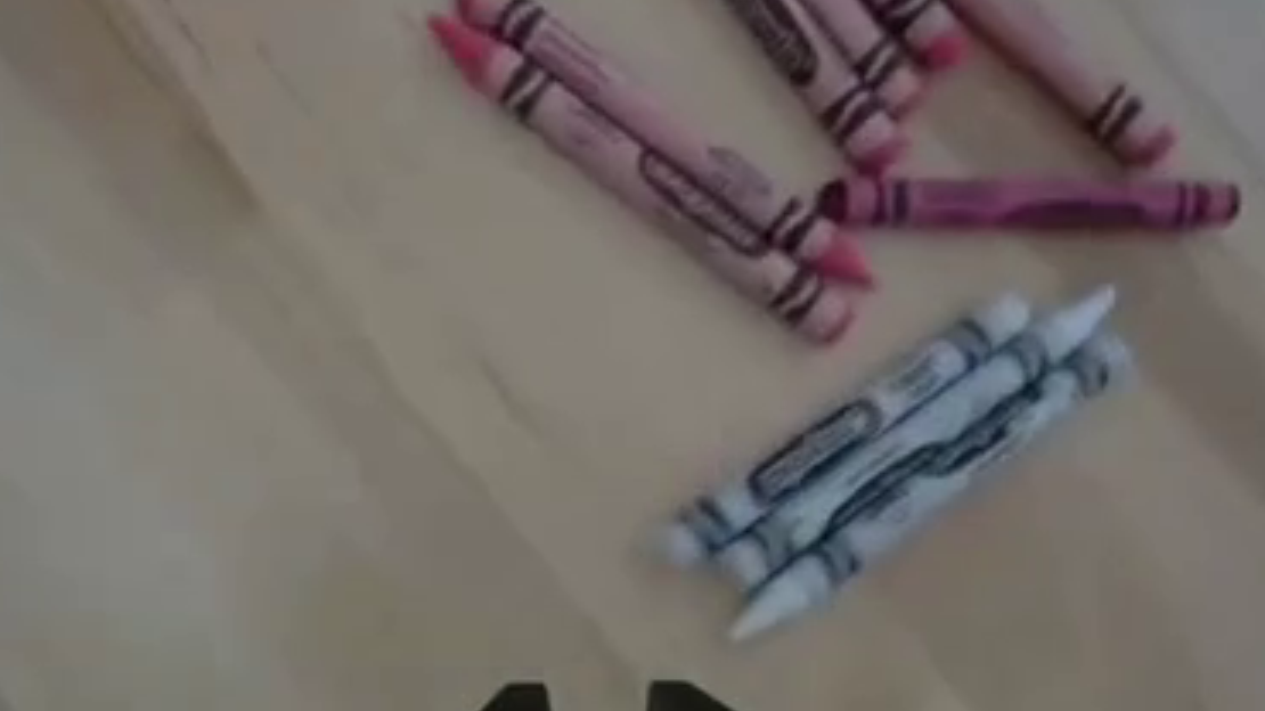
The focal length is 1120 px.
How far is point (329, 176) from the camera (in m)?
0.196
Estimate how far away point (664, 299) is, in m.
0.202
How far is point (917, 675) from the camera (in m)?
0.204
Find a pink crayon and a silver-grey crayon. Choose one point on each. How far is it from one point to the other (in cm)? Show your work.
Pink crayon: pixel (637, 176), depth ≈ 19.7 cm
Silver-grey crayon: pixel (917, 377), depth ≈ 20.4 cm
Difference in the image plane ≈ 6.3 cm
Depth difference = 20.4 − 19.7 = 0.7 cm
Distance = √(difference in the image plane² + depth difference²) = √(6.3² + 0.7²) = 6.3 cm
